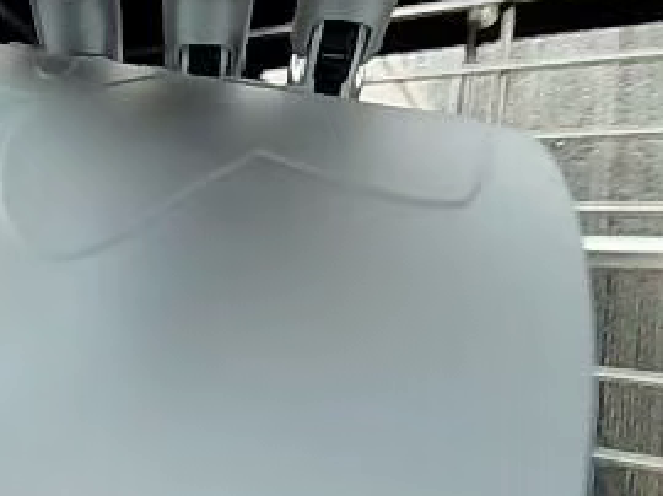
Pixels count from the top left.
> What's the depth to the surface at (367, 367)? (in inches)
4.1 in.
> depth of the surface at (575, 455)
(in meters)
0.109 m.
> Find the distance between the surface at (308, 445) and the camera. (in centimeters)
10.2 cm.
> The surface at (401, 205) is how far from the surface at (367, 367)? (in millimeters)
23 mm.
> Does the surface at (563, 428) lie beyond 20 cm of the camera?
No.
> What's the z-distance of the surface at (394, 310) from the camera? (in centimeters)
10.7 cm.
